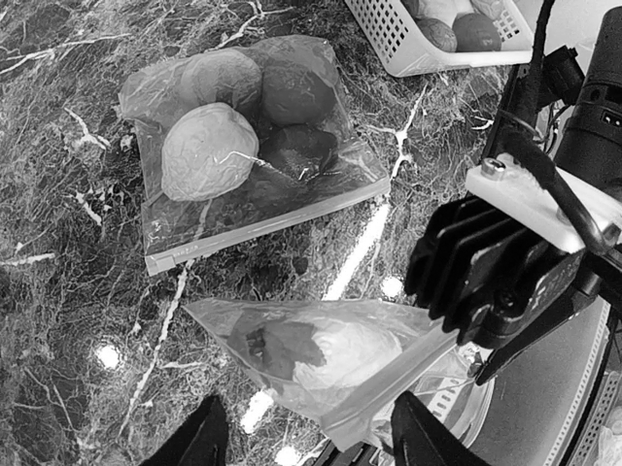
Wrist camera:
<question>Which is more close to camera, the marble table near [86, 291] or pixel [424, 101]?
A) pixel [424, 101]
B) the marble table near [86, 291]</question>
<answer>B</answer>
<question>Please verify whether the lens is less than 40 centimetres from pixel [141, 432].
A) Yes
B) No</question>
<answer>A</answer>
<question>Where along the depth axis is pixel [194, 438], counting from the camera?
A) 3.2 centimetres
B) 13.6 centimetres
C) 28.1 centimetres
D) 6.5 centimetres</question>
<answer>D</answer>
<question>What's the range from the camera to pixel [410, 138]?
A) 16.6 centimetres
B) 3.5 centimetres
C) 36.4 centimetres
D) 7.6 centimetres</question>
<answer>C</answer>
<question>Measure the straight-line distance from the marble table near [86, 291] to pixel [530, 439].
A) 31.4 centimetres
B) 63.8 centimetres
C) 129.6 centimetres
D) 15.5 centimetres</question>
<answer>B</answer>
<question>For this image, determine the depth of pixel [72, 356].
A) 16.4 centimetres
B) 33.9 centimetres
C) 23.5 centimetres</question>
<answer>C</answer>
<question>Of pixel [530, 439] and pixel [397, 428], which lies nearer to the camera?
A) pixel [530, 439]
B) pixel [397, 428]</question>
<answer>B</answer>
